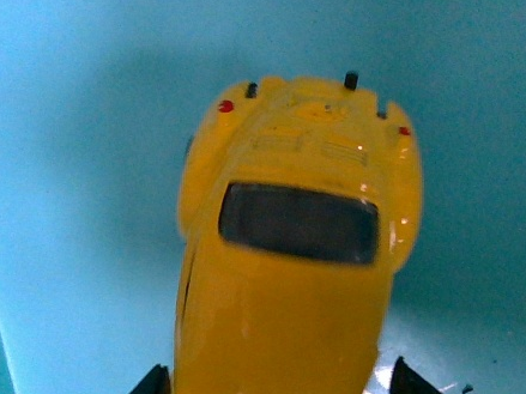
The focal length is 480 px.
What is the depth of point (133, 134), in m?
0.131
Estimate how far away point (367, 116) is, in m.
0.093
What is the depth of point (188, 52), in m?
0.122
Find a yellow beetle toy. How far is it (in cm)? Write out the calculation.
Pixel: (289, 322)
Edges: (183, 270), (387, 307)
Size in pixels = √((387 - 183)² + (307 - 270)²) = 207 px
Real size ≈ 3.7 cm
Distance = focal length · real size / size in pixels = 480 · 3.7 / 207 = 8.6 cm
